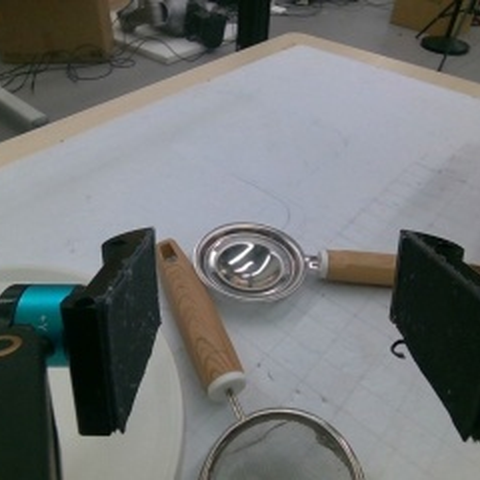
the strainer handle at (x=197, y=317) grasp width (millimeters) ... 22
